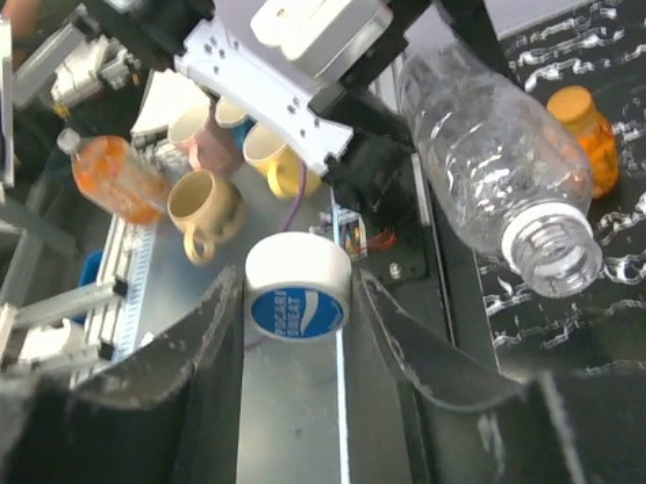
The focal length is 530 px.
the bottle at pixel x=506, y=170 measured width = 6.0 centimeters
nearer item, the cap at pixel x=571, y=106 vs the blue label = the blue label
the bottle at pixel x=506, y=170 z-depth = 20.9 centimeters
